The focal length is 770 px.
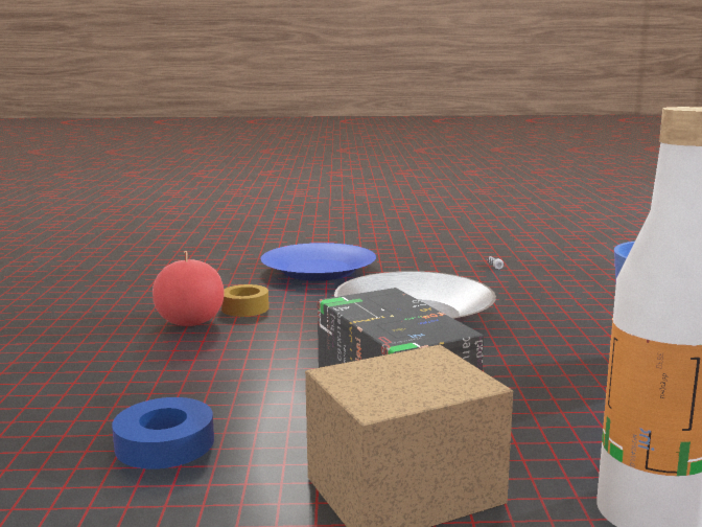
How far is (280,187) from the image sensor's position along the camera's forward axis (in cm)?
151.7

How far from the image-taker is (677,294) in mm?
385

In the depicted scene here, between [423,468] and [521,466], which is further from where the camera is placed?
[521,466]

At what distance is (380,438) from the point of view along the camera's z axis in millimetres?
404

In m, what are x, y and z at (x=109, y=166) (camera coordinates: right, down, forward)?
(-0.565, -0.226, 1.804)

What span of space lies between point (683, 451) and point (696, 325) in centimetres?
7.1

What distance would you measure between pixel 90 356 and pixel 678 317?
49.9 centimetres

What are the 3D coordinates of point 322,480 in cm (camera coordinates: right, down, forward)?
(-1.7, 13.0, 46.1)

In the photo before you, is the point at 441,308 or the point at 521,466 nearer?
the point at 521,466

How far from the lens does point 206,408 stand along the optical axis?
539 millimetres

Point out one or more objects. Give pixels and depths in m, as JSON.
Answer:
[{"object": "plate", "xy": [318, 260], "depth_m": 0.972}, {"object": "box", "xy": [407, 438], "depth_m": 0.411}, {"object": "bottle", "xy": [670, 339], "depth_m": 0.390}]

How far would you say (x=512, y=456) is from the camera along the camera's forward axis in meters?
0.51

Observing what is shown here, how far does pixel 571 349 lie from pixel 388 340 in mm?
234

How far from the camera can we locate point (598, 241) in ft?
3.54

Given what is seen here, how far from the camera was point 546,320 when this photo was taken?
76.4cm

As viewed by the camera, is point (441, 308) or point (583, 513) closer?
point (583, 513)

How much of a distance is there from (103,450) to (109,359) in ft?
0.55

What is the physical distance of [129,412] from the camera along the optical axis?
53.4cm
